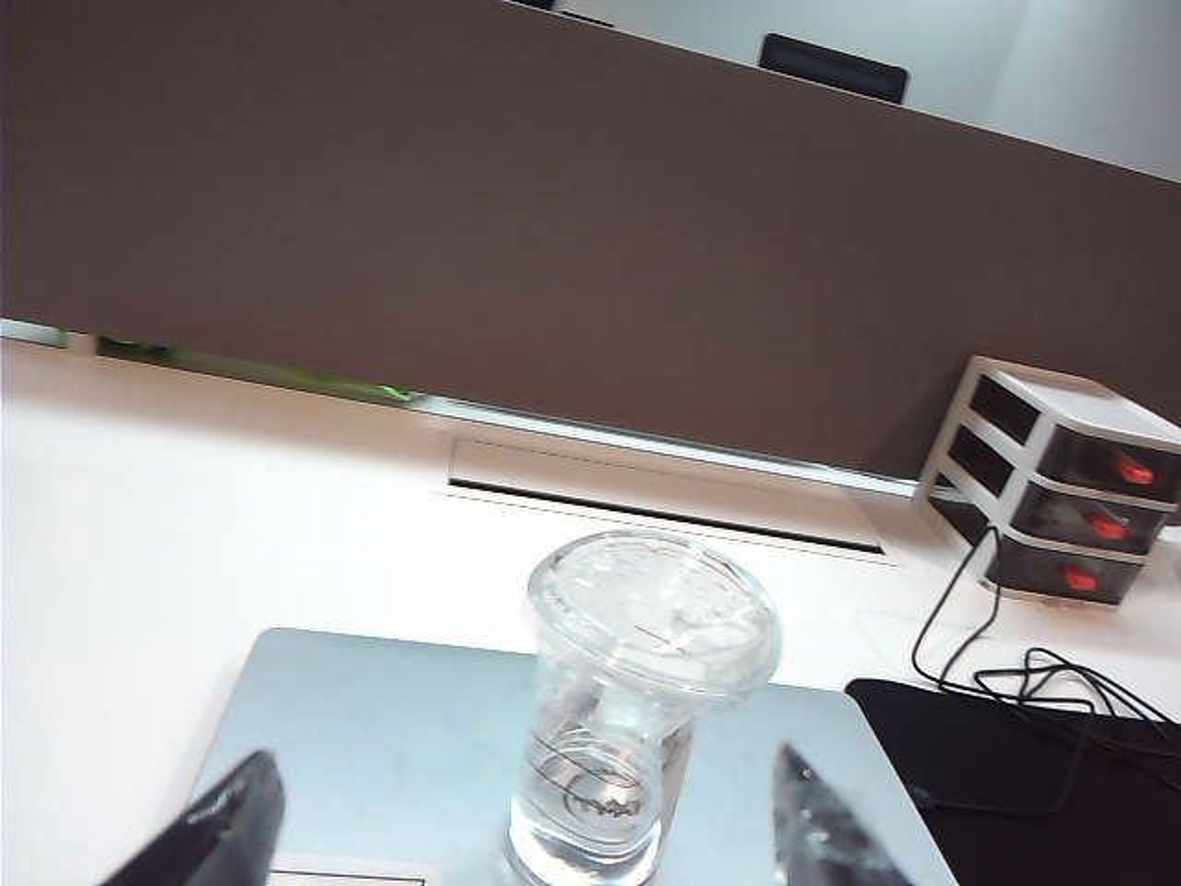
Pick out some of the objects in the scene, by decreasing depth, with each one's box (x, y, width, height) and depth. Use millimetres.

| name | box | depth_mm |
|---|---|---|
| white drawer organizer | [917, 356, 264, 248] | 656 |
| black cable | [908, 524, 273, 294] | 597 |
| black mouse pad | [845, 679, 336, 207] | 456 |
| silver laptop | [196, 629, 758, 257] | 360 |
| clear plastic cup | [507, 532, 274, 354] | 278 |

